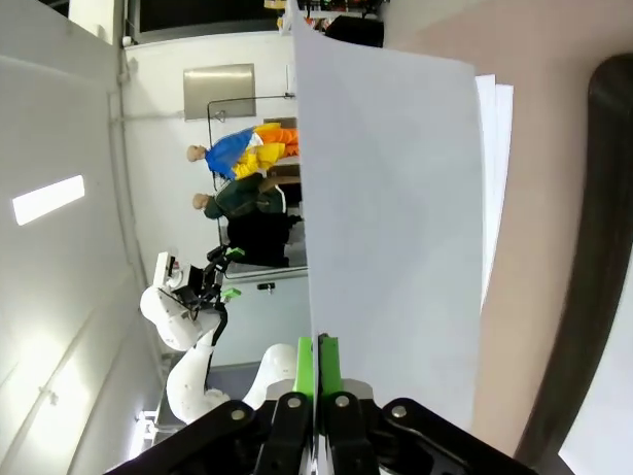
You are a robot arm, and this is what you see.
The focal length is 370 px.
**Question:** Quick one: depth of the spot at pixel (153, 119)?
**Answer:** 389.7 cm

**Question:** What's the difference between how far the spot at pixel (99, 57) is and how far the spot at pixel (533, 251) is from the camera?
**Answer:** 286.8 cm

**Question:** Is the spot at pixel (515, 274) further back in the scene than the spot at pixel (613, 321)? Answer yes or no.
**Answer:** Yes

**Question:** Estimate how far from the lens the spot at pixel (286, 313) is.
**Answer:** 477.5 cm

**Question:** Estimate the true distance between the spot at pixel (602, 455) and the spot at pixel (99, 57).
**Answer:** 442.7 cm

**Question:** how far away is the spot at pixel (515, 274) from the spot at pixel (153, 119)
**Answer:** 436.5 cm

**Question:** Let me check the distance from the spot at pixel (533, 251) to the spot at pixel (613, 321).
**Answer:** 10.9 cm

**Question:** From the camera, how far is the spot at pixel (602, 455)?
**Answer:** 19.0 cm

